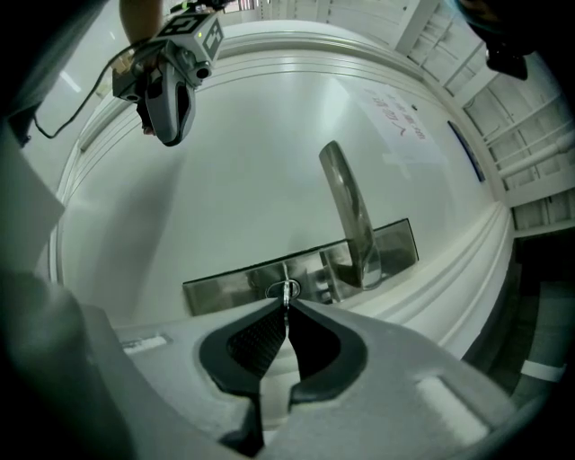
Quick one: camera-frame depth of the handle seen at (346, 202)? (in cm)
approx. 10.4 cm
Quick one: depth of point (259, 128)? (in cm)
approx. 18.8 cm
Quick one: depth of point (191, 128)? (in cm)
approx. 18.2 cm
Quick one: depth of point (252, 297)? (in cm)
approx. 14.1 cm
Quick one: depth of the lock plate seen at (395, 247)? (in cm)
approx. 15.8 cm
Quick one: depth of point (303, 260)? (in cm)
approx. 15.1 cm
